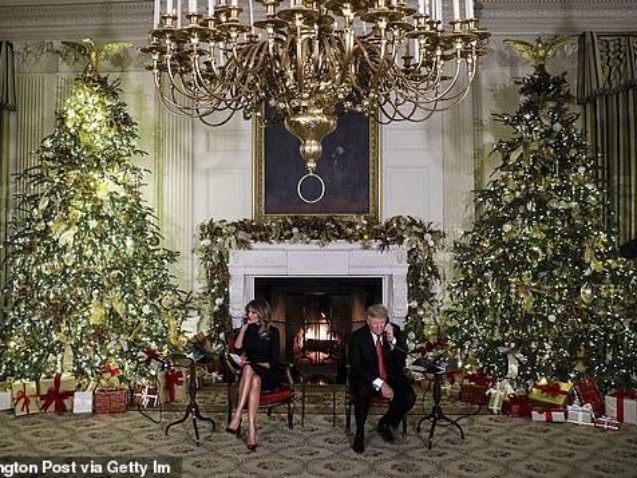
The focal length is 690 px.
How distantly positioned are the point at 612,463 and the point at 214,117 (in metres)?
6.03

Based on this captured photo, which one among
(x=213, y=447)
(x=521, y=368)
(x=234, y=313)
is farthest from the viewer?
(x=234, y=313)

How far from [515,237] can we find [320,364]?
2302mm

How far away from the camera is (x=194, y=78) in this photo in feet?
14.3

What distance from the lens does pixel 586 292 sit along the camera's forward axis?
624 cm

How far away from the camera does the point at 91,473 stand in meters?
4.55

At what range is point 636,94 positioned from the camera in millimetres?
8500

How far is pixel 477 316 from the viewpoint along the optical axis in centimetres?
688

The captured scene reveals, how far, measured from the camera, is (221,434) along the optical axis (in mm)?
5471

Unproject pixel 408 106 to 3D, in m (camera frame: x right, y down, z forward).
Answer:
(1.12, -1.65, 8.58)

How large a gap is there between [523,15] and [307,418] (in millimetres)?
5684

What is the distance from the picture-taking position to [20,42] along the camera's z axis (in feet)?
29.7

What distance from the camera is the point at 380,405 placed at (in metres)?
5.77

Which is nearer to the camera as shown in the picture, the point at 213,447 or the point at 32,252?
the point at 213,447

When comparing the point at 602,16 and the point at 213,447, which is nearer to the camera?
the point at 213,447

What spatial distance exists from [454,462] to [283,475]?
3.98 feet

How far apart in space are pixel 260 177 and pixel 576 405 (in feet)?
14.7

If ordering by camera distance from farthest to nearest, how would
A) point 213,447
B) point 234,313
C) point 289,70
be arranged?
1. point 234,313
2. point 213,447
3. point 289,70

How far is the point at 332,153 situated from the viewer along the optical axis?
28.0ft

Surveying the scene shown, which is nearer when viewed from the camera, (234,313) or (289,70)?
(289,70)

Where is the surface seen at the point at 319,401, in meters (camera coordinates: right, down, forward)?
(0.01, 1.57, 6.68)

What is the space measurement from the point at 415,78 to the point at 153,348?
151 inches

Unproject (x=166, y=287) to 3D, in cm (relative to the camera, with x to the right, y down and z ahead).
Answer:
(-163, 52, 740)
